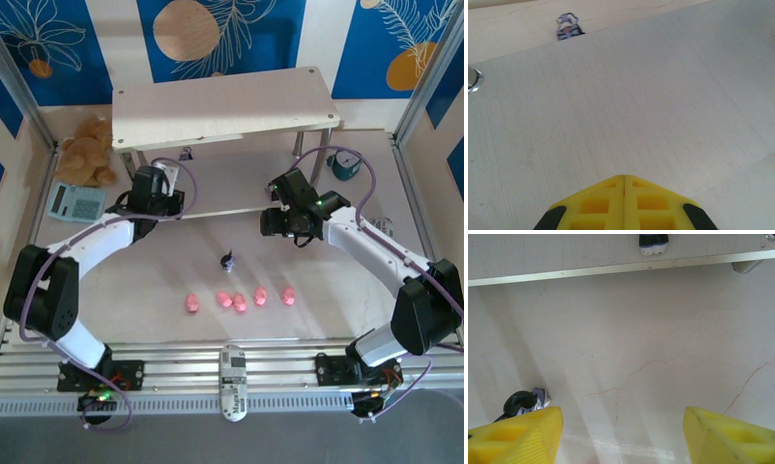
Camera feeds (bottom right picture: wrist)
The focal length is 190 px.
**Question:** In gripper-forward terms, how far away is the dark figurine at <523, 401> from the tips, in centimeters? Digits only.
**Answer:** 8.9

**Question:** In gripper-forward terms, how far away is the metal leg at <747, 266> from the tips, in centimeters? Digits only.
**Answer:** 14.6

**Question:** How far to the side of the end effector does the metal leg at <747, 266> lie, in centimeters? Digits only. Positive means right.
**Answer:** 13.0

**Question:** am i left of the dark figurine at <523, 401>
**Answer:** no

